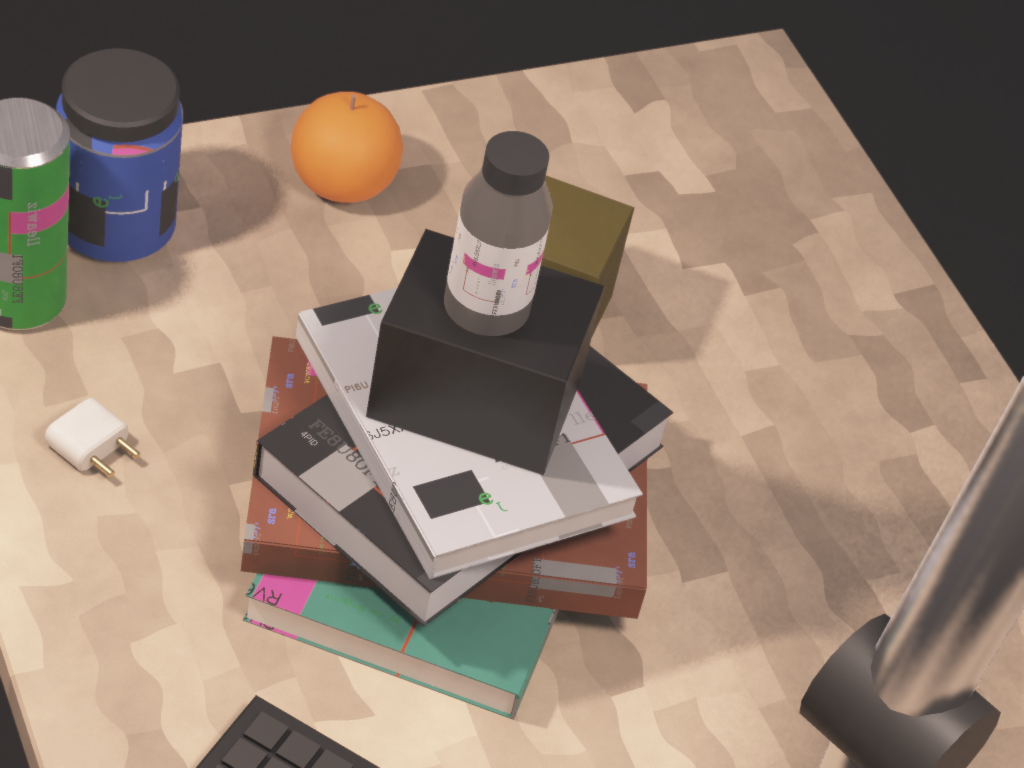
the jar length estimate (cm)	12
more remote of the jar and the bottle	jar
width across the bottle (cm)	4
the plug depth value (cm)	135
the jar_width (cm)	6
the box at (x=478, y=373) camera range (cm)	123
